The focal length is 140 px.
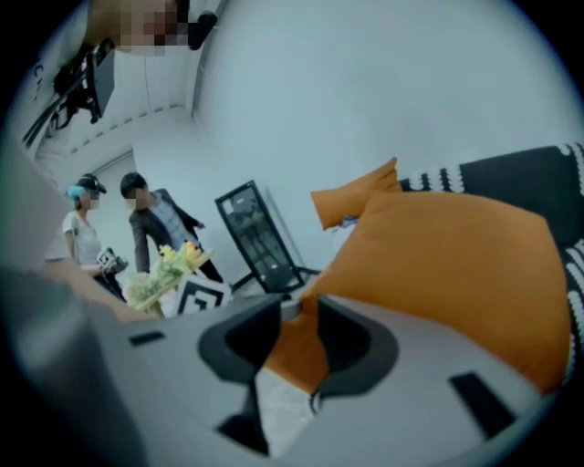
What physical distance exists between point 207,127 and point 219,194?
1.00m

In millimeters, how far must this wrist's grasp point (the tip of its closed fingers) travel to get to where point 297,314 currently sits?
127

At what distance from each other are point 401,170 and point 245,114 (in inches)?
45.99

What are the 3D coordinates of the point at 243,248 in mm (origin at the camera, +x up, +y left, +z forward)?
(-163, 477, 1164)

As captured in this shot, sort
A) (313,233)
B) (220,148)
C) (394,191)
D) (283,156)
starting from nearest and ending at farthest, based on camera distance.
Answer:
1. (394,191)
2. (283,156)
3. (313,233)
4. (220,148)

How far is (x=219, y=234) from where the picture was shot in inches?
67.00

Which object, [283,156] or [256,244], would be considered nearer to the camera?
[283,156]

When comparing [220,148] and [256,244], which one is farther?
[220,148]

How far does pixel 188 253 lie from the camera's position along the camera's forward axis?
0.38 m

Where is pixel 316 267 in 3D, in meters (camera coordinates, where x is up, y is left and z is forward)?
(-0.326, -0.167, 1.161)

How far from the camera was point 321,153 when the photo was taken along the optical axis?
65.3 cm

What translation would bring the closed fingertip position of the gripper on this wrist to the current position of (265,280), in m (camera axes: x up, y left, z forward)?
(-0.443, 0.298, 1.184)

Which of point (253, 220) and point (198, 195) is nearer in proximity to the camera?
point (253, 220)

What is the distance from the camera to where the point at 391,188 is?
35.4 centimetres

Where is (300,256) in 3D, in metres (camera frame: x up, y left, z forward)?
(-0.246, -0.034, 1.254)

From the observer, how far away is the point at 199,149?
5.093 ft

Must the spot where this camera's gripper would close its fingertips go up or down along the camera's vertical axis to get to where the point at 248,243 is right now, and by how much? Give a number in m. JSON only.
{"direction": "down", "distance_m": 0.068}

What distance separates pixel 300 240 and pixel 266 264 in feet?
1.34

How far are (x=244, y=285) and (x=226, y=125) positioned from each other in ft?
6.47

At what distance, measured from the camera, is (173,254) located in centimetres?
34.8

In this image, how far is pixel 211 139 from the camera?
4.953ft

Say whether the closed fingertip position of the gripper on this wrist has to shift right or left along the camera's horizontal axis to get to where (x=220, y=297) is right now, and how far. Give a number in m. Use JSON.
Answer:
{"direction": "left", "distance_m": 0.086}

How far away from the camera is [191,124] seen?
1453mm

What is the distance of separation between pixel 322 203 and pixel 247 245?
855 mm

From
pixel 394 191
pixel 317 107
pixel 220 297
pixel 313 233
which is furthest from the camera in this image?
pixel 313 233

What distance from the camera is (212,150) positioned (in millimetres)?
1627

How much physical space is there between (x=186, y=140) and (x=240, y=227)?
1696 millimetres
